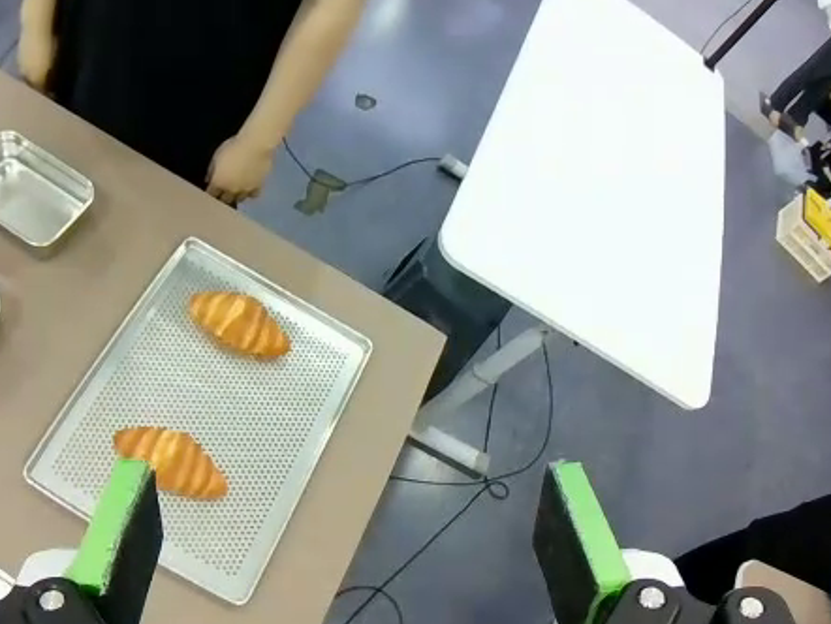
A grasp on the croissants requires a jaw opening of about 0.081 meters.
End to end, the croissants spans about 0.128 meters.
